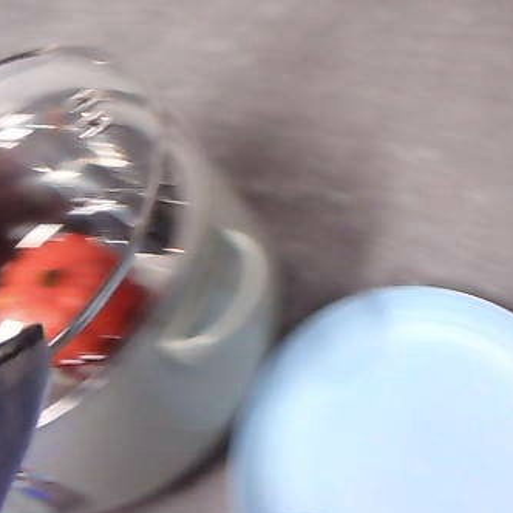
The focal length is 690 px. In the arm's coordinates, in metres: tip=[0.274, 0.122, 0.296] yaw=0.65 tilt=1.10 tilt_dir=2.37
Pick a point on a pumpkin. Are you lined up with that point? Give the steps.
Pumpkin: at (54, 291)
Going straight down, the gripper lands: below the image
Offset right in the image: about -0.195 m
Offset up in the image: about 0.161 m
Image right, in the arm's axes = (cos(yaw), sin(yaw)) = (cos(0.65), sin(0.65)) = (0.796, 0.605)
Image up, in the arm's axes = (-sin(yaw), cos(yaw)) = (-0.605, 0.796)
Move = offset right * image right + offset up * image up = -0.195 * (0.796, 0.605) + 0.161 * (-0.605, 0.796) = (-0.253, 0.010) m
Target = tip + move = (0.274, 0.122) + (-0.253, 0.010) = (0.021, 0.132) m
Distance to move = sqrt((-0.253)^2 + 0.010^2) = 0.253 m
Lined up (within 0.02 m)? 0.253 >= 0.02, so no
